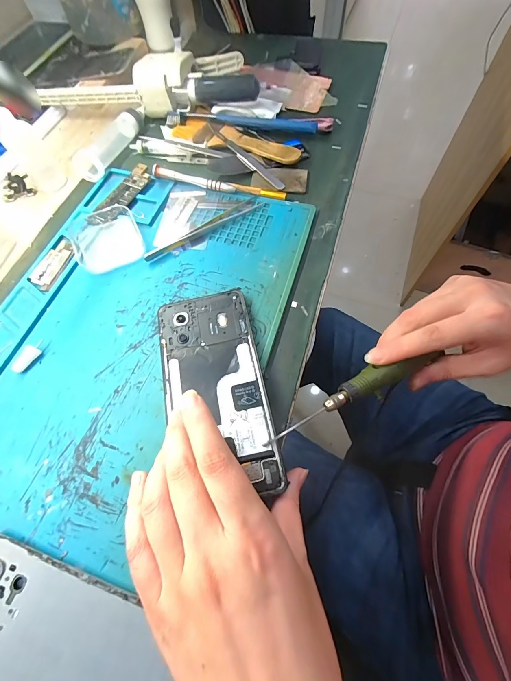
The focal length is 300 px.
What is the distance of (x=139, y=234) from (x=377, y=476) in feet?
1.398

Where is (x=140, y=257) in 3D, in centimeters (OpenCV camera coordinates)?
(-11.1, -8.0, 29.4)

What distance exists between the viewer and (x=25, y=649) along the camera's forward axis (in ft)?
0.563

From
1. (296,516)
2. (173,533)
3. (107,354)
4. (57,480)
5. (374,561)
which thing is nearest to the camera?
(173,533)

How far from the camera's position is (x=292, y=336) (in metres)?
0.254

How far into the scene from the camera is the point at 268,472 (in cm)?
19.9

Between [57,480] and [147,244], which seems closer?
[57,480]

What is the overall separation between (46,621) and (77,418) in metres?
0.118

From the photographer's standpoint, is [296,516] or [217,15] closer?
[296,516]

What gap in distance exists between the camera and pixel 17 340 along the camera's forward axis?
26.4 centimetres

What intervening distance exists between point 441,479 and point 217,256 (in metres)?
0.350

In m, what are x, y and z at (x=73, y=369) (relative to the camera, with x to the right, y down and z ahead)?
(-0.149, 0.023, 0.249)

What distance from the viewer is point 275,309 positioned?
0.861 feet

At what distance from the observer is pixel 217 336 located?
0.246 m

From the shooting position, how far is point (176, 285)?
0.281 m

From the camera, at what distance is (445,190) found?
3.231 ft

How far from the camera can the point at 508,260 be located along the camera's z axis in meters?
0.871

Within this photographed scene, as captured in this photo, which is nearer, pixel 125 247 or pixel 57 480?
pixel 57 480

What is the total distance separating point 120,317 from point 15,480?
14.0 cm

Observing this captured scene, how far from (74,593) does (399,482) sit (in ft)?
1.158

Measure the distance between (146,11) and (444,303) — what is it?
0.570 metres

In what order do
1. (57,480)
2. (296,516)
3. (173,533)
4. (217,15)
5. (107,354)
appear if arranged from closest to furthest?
(173,533), (296,516), (57,480), (107,354), (217,15)

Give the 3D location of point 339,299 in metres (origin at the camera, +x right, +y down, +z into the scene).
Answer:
(0.302, -0.148, 1.099)
